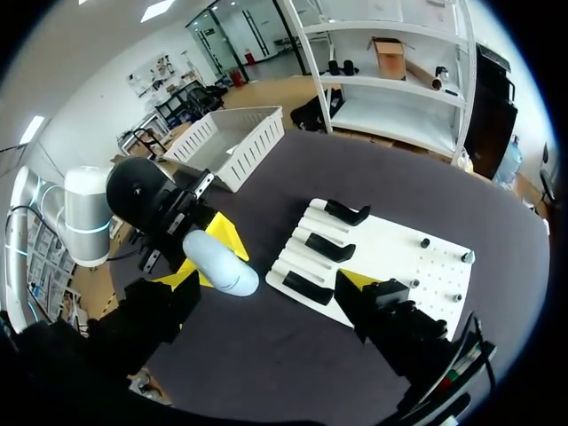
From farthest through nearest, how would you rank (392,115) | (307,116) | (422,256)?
(307,116), (392,115), (422,256)

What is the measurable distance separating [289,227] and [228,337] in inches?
8.10

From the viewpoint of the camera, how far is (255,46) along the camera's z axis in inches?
111.14

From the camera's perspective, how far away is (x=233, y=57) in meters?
3.121

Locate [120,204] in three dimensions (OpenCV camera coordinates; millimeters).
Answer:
(-149, -2, 139)

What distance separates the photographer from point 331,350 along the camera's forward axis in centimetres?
17.7

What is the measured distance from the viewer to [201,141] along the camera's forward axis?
610 millimetres

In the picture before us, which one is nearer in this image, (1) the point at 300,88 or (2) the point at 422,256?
(2) the point at 422,256

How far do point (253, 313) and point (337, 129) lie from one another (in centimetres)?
164.0

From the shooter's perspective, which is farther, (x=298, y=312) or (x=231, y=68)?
(x=231, y=68)

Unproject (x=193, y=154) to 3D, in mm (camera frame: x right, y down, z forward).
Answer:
(-281, -184, 600)

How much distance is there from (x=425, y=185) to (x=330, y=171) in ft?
0.614

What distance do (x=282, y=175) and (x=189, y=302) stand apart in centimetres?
32.7

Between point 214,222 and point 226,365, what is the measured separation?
0.769 feet

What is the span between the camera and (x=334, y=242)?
0.256m

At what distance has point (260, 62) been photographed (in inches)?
136.81

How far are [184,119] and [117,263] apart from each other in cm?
337.1

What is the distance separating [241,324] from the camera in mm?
237

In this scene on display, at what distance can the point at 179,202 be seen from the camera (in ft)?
0.570

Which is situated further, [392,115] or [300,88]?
[300,88]

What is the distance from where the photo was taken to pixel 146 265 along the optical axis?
6.36 inches

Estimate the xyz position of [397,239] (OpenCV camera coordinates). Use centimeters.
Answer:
(17.5, 4.5, 22.1)

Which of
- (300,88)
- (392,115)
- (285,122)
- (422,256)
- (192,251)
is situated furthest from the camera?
(300,88)
